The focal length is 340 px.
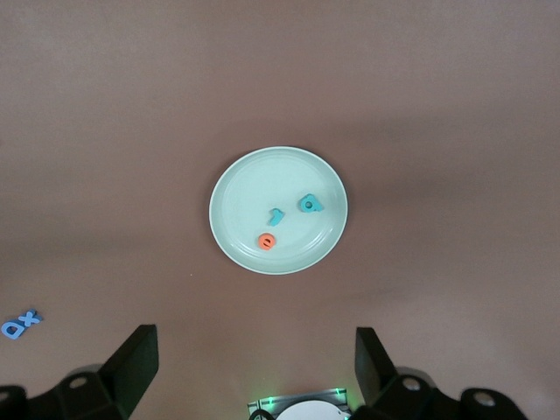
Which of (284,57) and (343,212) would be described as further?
(343,212)

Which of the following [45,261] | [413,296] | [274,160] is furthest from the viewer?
[413,296]

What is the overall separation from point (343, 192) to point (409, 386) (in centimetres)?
38.9

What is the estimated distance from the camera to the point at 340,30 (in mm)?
424

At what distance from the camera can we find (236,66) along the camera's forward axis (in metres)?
0.429

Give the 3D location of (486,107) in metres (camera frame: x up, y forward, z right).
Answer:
(0.149, 0.478, 0.292)

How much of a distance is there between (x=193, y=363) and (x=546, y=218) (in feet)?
2.151

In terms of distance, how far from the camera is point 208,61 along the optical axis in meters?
0.423

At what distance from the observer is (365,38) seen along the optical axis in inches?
16.95

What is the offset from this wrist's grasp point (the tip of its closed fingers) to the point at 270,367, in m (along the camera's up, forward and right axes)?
(-0.230, 0.463, -0.010)

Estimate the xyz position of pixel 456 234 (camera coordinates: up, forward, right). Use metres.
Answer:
(-0.039, 0.554, 0.286)

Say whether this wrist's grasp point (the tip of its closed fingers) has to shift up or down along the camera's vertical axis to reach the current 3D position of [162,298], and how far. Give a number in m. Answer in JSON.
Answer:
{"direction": "down", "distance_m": 0.083}

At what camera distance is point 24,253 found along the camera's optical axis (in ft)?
1.630

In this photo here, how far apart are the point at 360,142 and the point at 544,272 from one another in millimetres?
431

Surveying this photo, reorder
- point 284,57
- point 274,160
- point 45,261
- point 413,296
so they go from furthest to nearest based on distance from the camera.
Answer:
point 413,296, point 45,261, point 274,160, point 284,57

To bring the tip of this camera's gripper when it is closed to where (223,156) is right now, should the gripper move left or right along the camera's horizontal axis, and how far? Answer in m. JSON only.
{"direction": "left", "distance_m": 0.071}

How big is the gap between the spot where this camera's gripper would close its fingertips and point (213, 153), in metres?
0.345

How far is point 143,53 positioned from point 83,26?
0.071 metres

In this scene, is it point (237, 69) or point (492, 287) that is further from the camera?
point (492, 287)

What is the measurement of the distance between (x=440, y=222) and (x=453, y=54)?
0.248 metres

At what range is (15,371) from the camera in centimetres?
57.6

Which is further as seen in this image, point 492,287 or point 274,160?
point 492,287

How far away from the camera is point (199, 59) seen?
0.421 m

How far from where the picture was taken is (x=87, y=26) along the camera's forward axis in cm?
39.7

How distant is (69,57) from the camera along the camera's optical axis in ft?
1.336

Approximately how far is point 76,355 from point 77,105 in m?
0.422

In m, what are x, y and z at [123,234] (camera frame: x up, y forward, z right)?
(-0.034, 0.501, -0.235)
